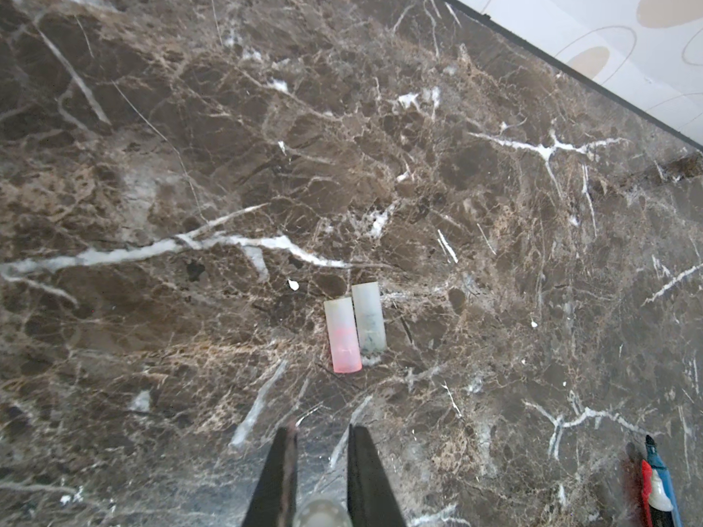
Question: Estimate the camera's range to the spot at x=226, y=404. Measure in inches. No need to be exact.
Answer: It's roughly 6 inches from the lens.

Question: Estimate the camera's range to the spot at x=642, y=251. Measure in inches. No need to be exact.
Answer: It's roughly 16 inches from the lens.

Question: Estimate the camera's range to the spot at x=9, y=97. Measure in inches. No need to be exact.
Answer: It's roughly 5 inches from the lens.

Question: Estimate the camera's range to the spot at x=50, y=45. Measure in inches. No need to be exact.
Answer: It's roughly 5 inches from the lens.

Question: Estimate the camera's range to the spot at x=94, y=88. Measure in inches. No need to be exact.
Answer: It's roughly 5 inches from the lens.

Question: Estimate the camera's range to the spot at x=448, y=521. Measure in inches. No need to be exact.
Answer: It's roughly 8 inches from the lens.

